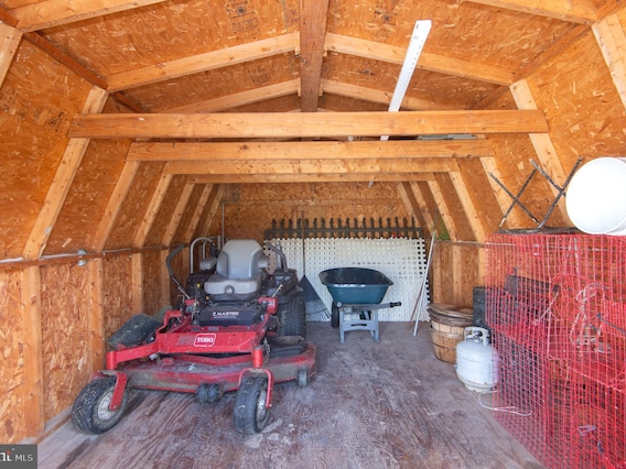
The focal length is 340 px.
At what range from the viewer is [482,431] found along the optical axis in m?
2.45

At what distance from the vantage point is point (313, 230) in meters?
6.15

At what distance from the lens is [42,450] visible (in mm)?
2272

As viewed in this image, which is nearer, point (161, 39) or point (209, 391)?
point (161, 39)

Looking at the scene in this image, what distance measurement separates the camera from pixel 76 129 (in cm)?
229

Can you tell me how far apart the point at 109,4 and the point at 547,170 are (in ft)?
9.47

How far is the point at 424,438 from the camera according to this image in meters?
2.36

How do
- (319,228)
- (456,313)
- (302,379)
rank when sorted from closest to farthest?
(302,379), (456,313), (319,228)

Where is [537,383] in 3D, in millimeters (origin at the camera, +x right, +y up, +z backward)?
(1677, -1117, -2504)

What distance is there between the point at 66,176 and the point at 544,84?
333cm

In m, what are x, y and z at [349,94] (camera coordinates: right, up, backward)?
(0.35, 1.33, -3.16)

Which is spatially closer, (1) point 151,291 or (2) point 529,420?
(2) point 529,420

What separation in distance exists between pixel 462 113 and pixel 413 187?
10.0 feet

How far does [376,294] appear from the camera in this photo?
4.43 meters

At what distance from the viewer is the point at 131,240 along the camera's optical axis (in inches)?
153

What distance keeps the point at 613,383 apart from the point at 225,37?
298cm

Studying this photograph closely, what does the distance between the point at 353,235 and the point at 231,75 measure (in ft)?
12.9

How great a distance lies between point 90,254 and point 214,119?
174 cm

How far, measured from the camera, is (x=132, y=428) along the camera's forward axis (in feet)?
8.22

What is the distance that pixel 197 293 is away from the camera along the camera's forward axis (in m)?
3.45

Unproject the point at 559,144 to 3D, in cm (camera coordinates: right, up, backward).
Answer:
(171, 62, -232)

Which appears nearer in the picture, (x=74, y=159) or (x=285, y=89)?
(x=74, y=159)

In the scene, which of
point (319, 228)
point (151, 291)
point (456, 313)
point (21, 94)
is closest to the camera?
point (21, 94)
